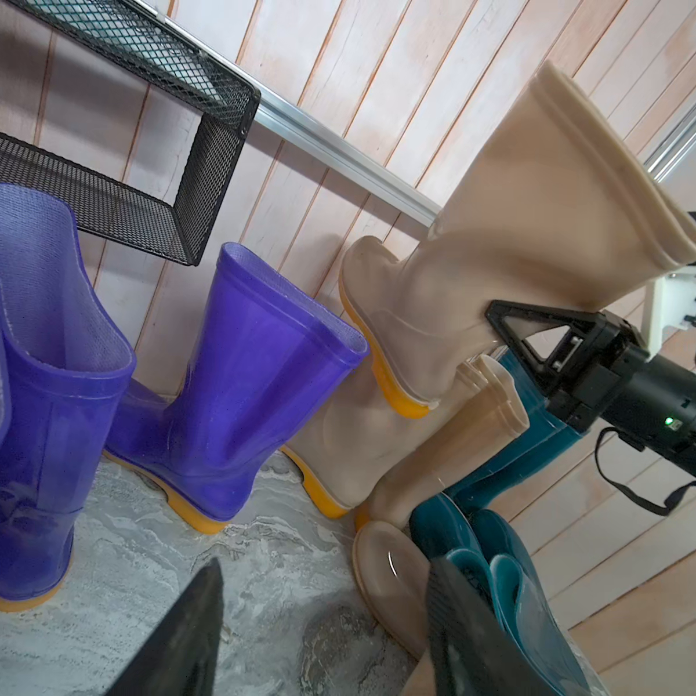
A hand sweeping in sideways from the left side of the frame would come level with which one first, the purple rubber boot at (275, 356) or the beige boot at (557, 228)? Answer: The purple rubber boot
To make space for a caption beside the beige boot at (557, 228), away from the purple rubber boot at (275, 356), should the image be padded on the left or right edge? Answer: Right
